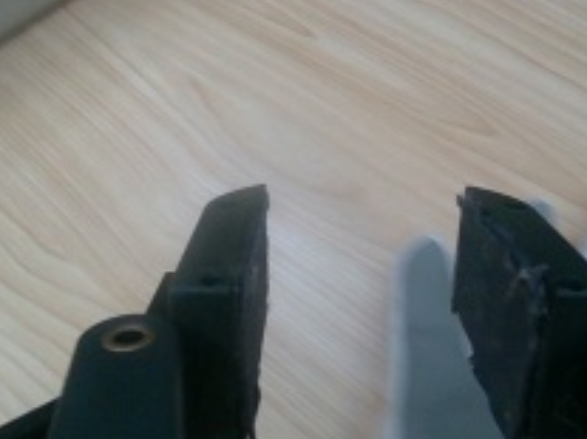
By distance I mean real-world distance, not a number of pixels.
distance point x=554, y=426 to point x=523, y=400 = 0.5 cm
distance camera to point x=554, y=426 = 7.8 cm
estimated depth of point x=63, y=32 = 30.1 cm
